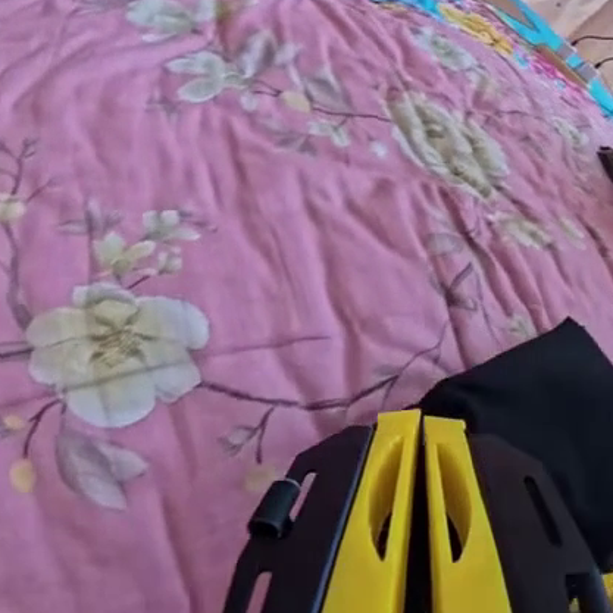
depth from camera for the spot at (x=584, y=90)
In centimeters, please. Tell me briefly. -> It's 109.4 centimetres away.
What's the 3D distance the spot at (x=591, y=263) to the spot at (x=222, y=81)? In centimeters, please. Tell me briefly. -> approx 54.0 centimetres
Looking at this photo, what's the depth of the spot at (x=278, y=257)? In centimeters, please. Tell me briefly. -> That's 34.5 centimetres.
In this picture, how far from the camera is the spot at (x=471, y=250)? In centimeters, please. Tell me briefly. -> Looks like 43.7 centimetres.
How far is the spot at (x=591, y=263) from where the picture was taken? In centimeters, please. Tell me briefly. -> Looks like 50.6 centimetres.
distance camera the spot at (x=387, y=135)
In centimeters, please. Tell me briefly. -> About 51.1 centimetres.
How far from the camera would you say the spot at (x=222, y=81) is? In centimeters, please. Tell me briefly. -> Looks like 46.5 centimetres.
